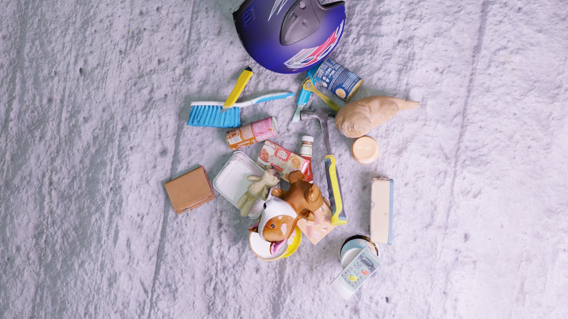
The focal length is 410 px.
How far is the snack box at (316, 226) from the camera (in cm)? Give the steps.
Edge pixels: (298, 227), (329, 201)
Physical size parallel to the image plane ≈ 10.8 cm
Apparent size = √((329 - 298)² + (227 - 201)²) = 40 px
Distance = focal length · physical size / apparent size = 410 · 10.8 / 40 = 110.7 cm
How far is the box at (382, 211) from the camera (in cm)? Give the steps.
Edge pixels: (382, 178), (380, 243)
Physical size parallel to the image plane ≈ 17.0 cm
Apparent size = √((382 - 380)² + (243 - 178)²) = 65 px
Distance = focal length · physical size / apparent size = 410 · 17.0 / 65 = 107.2 cm
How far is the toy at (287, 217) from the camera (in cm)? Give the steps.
Edge pixels: (258, 237), (315, 183)
Physical size parallel to the image plane ≈ 19.2 cm
Apparent size = √((315 - 258)² + (237 - 183)²) = 79 px
Distance = focal length · physical size / apparent size = 410 · 19.2 / 79 = 99.6 cm
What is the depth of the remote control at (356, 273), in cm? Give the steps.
Edge pixels: (375, 253), (337, 293)
Physical size parallel to the image plane ≈ 13.4 cm
Apparent size = √((375 - 337)² + (293 - 253)²) = 55 px
Distance = focal length · physical size / apparent size = 410 · 13.4 / 55 = 99.9 cm
